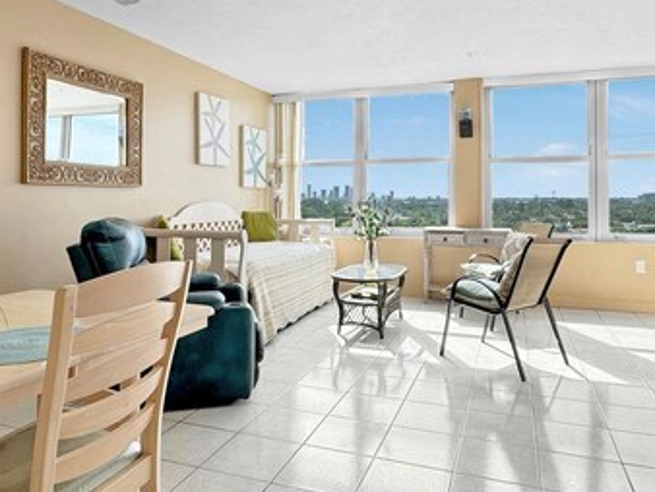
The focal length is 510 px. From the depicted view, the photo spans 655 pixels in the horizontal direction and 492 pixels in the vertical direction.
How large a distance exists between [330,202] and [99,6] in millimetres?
3589

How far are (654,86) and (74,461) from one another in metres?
5.84

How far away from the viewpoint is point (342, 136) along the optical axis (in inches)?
246

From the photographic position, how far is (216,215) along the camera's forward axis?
504 centimetres

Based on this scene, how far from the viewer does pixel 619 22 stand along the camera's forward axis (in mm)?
3583

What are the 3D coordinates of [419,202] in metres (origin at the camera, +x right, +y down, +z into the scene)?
(1.09, -0.56, 6.04)

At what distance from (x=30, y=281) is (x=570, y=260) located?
15.7 feet

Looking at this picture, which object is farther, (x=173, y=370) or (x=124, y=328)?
(x=173, y=370)

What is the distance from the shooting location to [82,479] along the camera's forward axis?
1.31 meters

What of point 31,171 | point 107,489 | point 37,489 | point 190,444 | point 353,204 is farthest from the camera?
point 353,204

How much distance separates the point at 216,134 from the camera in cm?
508

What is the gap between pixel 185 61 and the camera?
457 centimetres

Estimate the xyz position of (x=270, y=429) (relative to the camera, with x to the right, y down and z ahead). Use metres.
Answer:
(-0.28, 0.85, 2.58)

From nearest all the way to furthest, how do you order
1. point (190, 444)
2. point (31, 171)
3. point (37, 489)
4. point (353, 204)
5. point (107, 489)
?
1. point (37, 489)
2. point (107, 489)
3. point (190, 444)
4. point (31, 171)
5. point (353, 204)

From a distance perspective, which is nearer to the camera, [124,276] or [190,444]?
[124,276]

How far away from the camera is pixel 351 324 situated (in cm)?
451

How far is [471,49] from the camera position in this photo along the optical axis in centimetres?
429

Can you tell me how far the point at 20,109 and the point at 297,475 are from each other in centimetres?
267

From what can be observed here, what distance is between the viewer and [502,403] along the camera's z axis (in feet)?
9.38

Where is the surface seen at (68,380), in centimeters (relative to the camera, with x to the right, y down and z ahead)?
(-55, 28, 114)

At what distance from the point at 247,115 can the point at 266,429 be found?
4006 millimetres

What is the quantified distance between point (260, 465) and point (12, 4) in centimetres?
297

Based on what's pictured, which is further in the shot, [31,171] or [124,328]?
[31,171]
